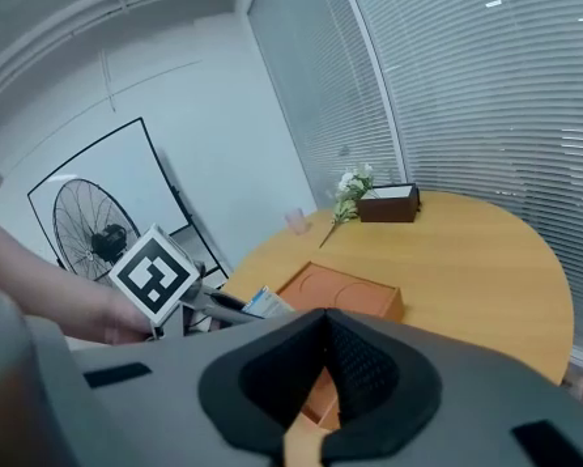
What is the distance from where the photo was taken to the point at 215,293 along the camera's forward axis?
0.269m

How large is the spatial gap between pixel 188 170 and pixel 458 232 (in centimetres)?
193.5

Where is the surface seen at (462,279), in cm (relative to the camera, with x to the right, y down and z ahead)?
(37.4, 11.3, 33.9)

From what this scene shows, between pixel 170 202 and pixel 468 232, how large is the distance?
5.933ft

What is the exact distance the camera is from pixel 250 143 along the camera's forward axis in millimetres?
1726

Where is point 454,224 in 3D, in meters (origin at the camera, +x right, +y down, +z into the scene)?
(0.503, -0.021, 0.487)

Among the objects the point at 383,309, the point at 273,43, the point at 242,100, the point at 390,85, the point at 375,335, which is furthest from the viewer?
the point at 242,100

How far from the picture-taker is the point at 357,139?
3.255 ft

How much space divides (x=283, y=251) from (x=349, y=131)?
2.582 feet

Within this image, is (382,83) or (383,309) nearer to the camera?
(383,309)

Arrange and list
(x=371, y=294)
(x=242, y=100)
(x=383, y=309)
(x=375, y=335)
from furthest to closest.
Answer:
1. (x=242, y=100)
2. (x=371, y=294)
3. (x=383, y=309)
4. (x=375, y=335)

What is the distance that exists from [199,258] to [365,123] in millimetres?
1693

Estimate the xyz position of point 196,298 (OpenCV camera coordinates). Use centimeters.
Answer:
(-10.9, 7.4, 21.9)

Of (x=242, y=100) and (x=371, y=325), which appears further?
(x=242, y=100)

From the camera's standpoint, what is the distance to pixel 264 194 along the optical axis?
6.213ft

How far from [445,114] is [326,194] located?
1.188 metres

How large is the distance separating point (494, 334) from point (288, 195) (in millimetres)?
1860

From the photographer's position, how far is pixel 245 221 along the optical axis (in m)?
1.918

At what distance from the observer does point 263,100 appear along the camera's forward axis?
1.629 m

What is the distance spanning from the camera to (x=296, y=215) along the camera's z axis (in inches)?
33.07

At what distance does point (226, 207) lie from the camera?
1.835m

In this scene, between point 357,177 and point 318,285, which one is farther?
point 357,177

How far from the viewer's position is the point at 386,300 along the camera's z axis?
32.1 cm
